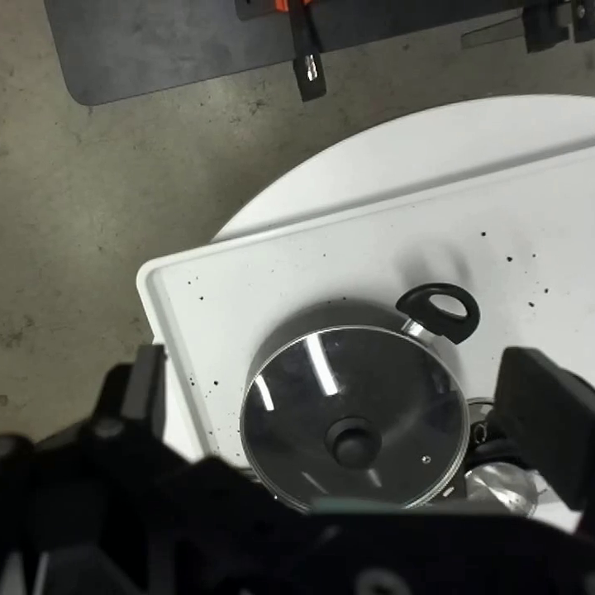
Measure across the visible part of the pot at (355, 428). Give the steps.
Actual size ≈ 23.8 cm
Edges: (244, 399), (463, 394)
Size in the image = √((463 - 244)² + (399 - 394)²) = 219 px
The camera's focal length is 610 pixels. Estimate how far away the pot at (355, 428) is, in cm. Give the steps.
Distance = focal length · actual size / size in the image = 610 · 23.8 / 219 = 66.3 cm
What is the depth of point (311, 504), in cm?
73.4
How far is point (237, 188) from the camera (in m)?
1.474
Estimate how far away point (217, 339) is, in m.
0.789
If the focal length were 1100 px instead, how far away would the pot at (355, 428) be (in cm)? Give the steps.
Distance = focal length · actual size / size in the image = 1100 · 23.8 / 219 = 119.5 cm
